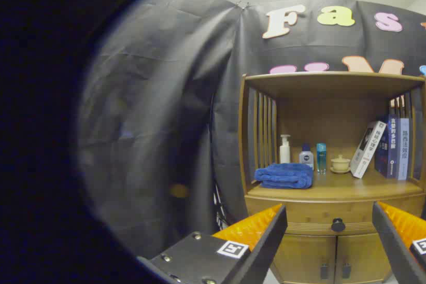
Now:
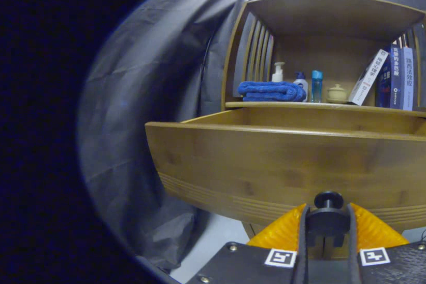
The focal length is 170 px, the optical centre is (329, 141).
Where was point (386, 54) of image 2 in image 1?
[384, 126]
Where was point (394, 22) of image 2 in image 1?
[391, 88]
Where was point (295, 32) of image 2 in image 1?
[296, 97]
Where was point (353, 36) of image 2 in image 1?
[352, 98]
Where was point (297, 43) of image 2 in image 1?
[299, 107]
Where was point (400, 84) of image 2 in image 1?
[396, 156]
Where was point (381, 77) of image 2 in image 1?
[379, 147]
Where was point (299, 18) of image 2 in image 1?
[299, 90]
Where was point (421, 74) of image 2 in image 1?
[416, 146]
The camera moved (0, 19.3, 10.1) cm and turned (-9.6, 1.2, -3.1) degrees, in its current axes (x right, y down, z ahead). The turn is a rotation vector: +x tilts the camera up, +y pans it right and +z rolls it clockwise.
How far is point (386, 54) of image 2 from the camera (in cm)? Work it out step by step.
Same point in image 1: (384, 126)
Lens distortion: too large to triangulate
Depth ≈ 50.2 cm
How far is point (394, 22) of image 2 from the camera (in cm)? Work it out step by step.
Same point in image 1: (391, 88)
Lens distortion: too large to triangulate
Depth ≈ 43.7 cm
